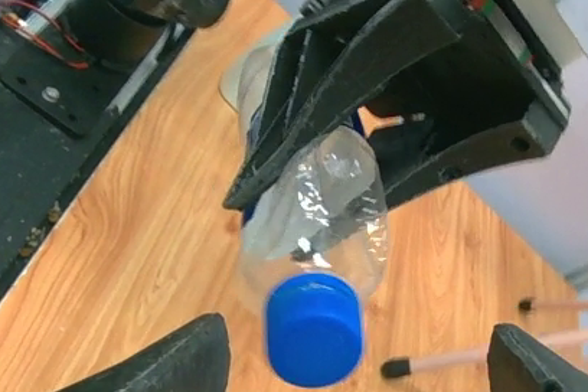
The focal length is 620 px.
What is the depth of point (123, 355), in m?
0.418
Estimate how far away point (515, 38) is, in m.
0.211
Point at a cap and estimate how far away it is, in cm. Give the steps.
Position in the image: (314, 332)
Opposite edges: (314, 273), (314, 388)
Apparent span = 388 - 273 = 115 px
Physical span ≈ 3.4 cm
Depth = focal length * physical span / apparent span = 620 * 3.4 / 115 = 18.3 cm
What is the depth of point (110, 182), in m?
0.469
